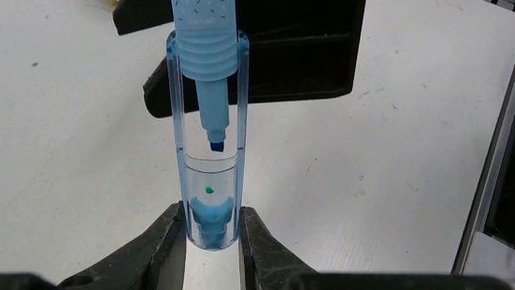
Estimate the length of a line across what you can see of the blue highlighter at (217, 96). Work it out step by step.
True size: about 2.6 cm
Endpoints: (171, 98), (247, 96)
Size in pixels = sqrt((247 - 171)^2 + (98 - 96)^2) = 76 px
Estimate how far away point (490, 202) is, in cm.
36.0
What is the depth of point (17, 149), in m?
0.368
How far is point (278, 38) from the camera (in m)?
0.133
